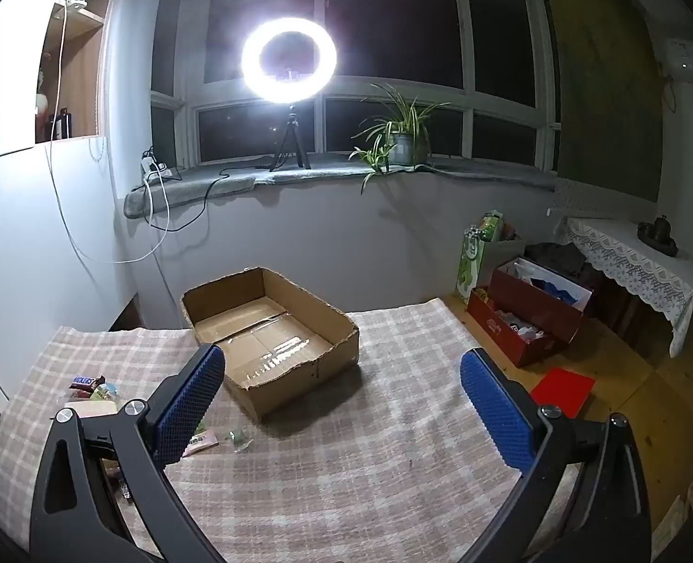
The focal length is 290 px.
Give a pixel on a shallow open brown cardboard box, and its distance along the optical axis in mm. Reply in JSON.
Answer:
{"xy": [269, 331], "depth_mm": 426}

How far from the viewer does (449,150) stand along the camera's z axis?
1.48m

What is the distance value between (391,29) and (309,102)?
2.114 feet

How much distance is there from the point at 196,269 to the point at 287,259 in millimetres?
276

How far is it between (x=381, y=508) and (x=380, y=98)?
1.58 metres

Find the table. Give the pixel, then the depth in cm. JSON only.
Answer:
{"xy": [385, 462], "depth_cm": 24.0}

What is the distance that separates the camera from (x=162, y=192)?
2.096 feet

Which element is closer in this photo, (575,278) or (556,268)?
(575,278)

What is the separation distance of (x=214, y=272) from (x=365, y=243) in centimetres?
45.4

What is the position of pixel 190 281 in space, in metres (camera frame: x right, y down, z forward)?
(-0.471, 0.005, 0.778)

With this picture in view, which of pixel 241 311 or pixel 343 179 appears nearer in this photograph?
pixel 241 311

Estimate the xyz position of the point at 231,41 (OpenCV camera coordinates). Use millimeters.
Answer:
(-583, -1214, 986)

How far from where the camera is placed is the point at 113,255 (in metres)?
0.62

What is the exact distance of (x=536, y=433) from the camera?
0.192ft

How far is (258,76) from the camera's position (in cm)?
60.9

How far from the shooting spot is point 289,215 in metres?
0.75

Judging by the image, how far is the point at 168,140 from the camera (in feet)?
3.48

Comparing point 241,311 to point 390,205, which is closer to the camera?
point 241,311

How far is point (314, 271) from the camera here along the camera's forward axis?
834 mm
